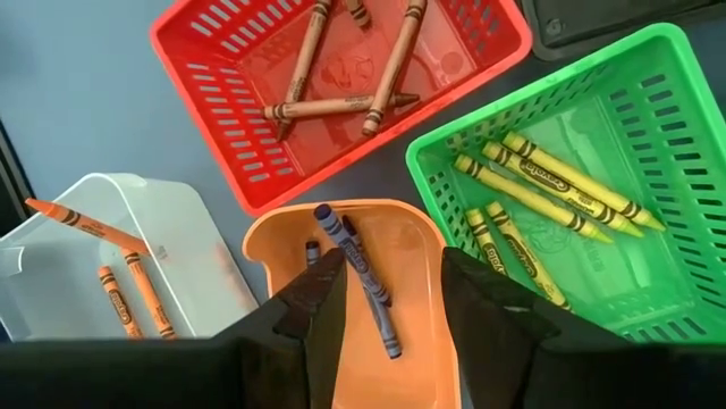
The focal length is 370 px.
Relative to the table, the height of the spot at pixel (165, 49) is 0.056 meters.
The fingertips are 0.117 meters off the table.
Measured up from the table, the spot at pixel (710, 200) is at 0.040 meters.
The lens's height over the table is 0.222 meters.
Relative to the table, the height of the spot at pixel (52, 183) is 0.000 meters.
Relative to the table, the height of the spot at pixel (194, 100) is 0.056 meters.
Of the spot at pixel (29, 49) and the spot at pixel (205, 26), the spot at pixel (205, 26) is higher.
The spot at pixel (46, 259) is 0.037 meters above the table.
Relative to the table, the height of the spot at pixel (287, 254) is 0.023 meters.
